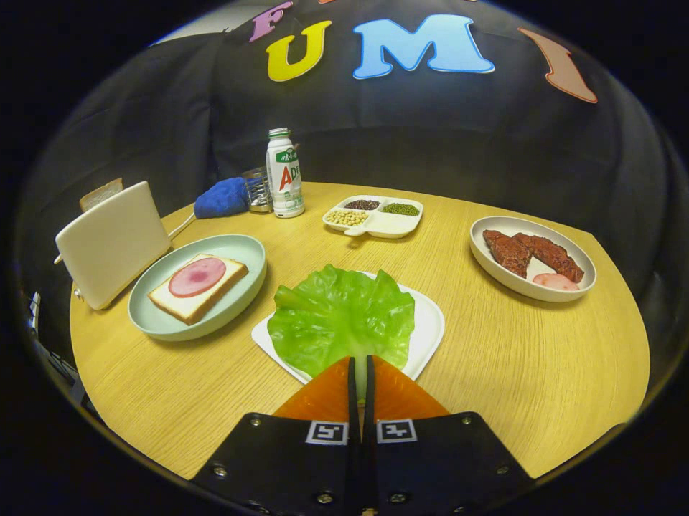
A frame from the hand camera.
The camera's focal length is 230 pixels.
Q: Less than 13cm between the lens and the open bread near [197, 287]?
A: Nope
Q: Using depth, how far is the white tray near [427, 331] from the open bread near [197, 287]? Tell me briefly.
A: approx 26.2cm
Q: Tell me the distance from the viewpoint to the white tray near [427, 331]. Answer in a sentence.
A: I'd say 19.0cm.
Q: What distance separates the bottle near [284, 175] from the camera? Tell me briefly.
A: Looks like 41.4cm.
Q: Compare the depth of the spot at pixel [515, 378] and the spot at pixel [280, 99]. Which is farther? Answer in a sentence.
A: The spot at pixel [280, 99] is further.
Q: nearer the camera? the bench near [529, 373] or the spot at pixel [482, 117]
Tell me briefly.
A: the bench near [529, 373]
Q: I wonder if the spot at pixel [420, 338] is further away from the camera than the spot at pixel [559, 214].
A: Nope
